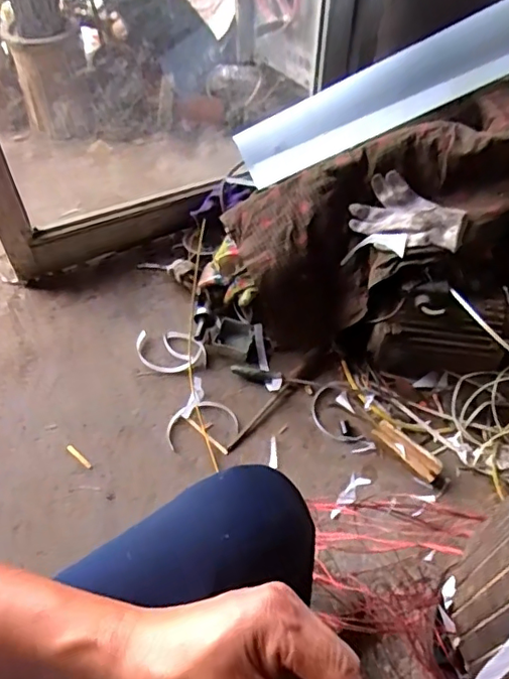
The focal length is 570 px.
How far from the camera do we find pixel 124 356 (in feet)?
3.660

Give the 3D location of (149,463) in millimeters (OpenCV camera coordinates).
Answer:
(-182, 217, 985)

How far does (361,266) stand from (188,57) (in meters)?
0.645

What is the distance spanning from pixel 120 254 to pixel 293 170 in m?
0.452

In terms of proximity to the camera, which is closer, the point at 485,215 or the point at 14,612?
the point at 14,612

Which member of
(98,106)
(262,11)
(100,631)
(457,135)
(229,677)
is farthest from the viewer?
(262,11)

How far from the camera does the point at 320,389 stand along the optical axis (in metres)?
1.072

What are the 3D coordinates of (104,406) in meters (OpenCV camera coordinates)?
(-0.280, 0.126, 1.063)

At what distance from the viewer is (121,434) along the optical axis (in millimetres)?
1009

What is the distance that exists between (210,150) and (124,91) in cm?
42.4

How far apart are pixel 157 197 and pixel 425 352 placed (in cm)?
65.7

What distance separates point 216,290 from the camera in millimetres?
1116

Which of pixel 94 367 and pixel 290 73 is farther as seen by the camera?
pixel 290 73

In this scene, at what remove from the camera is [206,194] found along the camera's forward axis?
1.244 meters

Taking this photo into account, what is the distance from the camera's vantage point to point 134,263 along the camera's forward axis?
1.294 m

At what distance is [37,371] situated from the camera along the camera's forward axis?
1105mm

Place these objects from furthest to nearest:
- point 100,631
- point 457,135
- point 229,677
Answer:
point 457,135 > point 100,631 > point 229,677

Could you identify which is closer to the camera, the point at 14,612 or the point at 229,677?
the point at 229,677

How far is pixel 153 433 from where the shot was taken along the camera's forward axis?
3.326 feet

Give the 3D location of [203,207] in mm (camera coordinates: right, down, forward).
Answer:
(-111, -288, 1250)

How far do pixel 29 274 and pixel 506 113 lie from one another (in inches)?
38.59

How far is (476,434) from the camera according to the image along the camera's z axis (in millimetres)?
999

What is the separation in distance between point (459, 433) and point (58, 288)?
0.871 m
